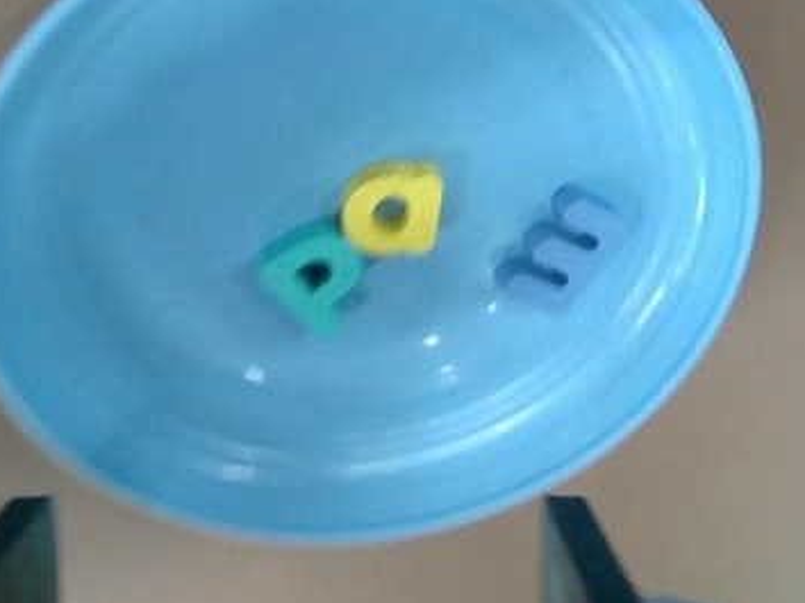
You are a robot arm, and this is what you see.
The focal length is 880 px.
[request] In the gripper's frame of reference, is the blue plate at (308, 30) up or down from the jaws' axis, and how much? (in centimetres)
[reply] Up 9 centimetres.
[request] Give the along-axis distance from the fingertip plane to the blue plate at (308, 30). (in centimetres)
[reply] 5 centimetres.
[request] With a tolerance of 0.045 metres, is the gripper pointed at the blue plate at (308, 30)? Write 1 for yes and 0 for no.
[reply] 0
